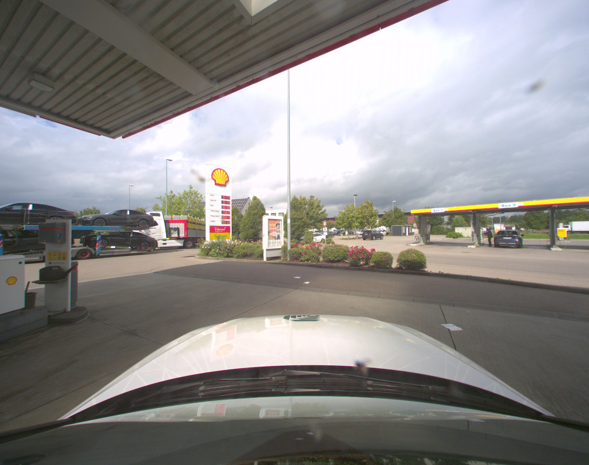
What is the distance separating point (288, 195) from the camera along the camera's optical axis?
40.3ft

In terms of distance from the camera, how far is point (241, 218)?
127ft

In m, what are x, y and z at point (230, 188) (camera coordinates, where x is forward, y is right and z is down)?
(18.34, -5.66, -3.50)

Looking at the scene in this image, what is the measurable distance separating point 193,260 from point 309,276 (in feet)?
30.9

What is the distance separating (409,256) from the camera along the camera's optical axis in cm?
824

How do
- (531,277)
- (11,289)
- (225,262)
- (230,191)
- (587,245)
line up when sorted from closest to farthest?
(11,289)
(531,277)
(225,262)
(230,191)
(587,245)

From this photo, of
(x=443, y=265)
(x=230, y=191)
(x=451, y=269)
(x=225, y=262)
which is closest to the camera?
(x=451, y=269)

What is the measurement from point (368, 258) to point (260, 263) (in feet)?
18.0

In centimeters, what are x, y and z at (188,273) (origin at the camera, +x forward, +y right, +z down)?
(932, -465, 175)

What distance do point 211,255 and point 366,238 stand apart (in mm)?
26503

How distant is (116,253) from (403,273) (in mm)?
19380

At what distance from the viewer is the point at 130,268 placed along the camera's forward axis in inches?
432

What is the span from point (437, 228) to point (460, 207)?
194ft

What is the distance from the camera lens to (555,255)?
1376 centimetres

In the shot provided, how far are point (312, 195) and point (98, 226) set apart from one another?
24.6 m

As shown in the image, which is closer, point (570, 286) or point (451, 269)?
point (570, 286)

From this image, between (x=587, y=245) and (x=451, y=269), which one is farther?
(x=587, y=245)

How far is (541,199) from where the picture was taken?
672 inches

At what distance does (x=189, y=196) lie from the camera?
60.4 metres

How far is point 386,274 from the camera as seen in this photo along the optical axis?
7986mm

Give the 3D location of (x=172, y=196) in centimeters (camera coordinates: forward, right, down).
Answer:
(7052, -4027, -1096)

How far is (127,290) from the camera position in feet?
21.0

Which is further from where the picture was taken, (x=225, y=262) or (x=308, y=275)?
(x=225, y=262)
